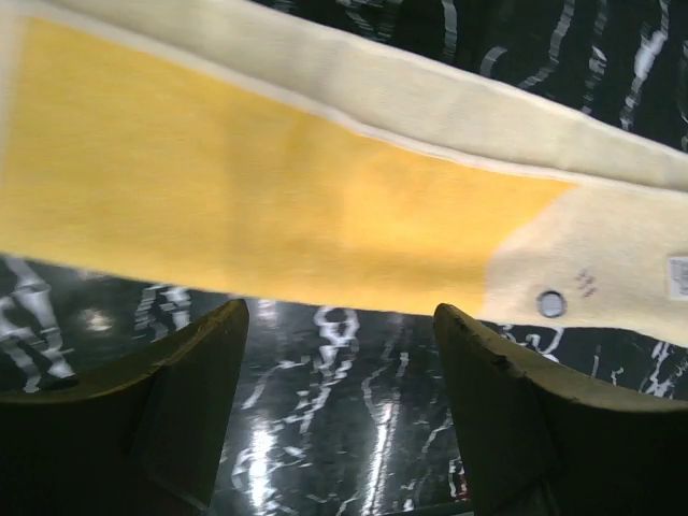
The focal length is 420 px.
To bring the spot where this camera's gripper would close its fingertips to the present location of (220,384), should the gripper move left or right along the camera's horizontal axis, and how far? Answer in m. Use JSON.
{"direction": "left", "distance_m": 0.034}

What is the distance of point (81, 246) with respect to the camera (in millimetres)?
198

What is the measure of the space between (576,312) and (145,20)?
0.300 metres

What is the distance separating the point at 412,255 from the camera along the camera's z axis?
0.250 metres

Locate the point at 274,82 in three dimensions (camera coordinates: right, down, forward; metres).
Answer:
(-0.034, -0.087, 0.202)

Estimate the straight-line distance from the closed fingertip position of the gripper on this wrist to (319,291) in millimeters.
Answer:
92

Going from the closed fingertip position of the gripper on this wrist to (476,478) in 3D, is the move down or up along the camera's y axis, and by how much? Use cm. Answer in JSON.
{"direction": "down", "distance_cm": 3.6}

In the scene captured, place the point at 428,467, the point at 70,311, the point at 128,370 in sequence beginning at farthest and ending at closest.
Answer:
the point at 428,467 → the point at 70,311 → the point at 128,370

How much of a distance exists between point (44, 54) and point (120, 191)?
6.0cm

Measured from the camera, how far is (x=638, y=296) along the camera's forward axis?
0.291 meters

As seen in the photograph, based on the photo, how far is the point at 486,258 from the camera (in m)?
0.267

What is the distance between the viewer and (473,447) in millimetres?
108

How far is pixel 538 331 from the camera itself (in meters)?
0.313

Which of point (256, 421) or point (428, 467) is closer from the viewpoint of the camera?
point (256, 421)

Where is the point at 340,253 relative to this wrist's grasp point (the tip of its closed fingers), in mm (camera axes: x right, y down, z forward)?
(-1, -24, 86)

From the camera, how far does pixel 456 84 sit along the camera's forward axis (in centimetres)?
22.8

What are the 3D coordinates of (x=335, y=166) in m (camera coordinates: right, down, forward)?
(-0.005, -0.050, 0.219)

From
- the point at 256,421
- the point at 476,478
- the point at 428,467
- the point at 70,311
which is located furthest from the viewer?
the point at 428,467

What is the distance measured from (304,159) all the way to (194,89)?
2.36 inches

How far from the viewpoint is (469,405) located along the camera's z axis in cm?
11.2

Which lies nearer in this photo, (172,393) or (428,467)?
(172,393)

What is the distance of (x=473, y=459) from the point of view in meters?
0.108

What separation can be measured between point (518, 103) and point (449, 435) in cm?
24.4

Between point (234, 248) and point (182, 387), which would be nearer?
point (182, 387)

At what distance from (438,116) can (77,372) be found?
242mm

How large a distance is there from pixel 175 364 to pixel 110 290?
0.496 feet

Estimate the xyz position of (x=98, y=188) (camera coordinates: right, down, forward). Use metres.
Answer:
(-0.111, -0.033, 0.187)
